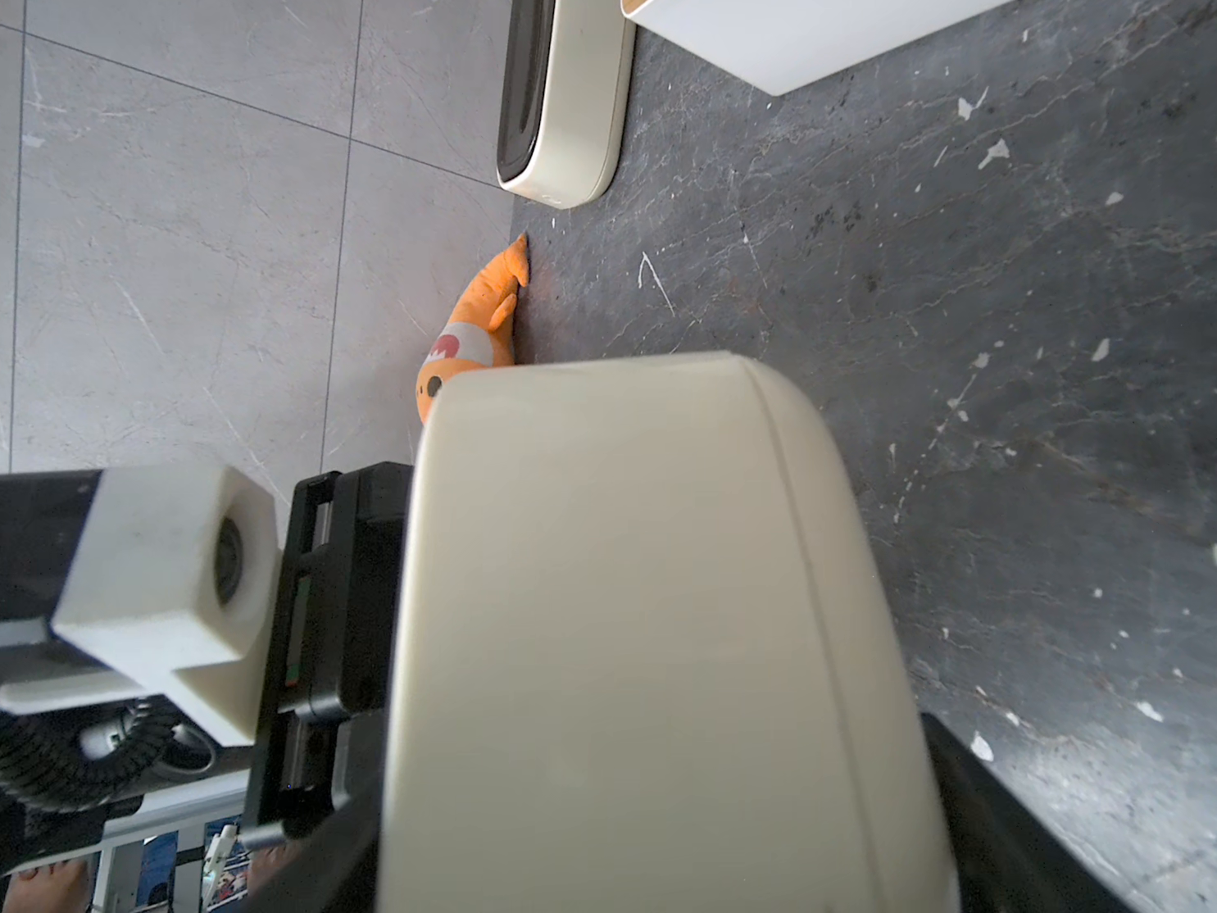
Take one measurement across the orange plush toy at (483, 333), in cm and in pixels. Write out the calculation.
True span ≈ 7.2 cm
Endpoints: (452, 315), (512, 350)
Span in pixels = sqrt((512 - 452)^2 + (350 - 315)^2) = 69 px
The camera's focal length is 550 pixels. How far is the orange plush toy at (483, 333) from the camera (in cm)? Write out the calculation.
Distance from the camera = focal length * true span / span in pixels = 550 * 7.2 / 69 = 57.4 cm
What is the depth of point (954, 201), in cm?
21.7
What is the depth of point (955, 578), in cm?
20.8
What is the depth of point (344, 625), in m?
0.165
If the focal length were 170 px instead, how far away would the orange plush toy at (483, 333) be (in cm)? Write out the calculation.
Distance from the camera = focal length * true span / span in pixels = 170 * 7.2 / 69 = 17.7 cm
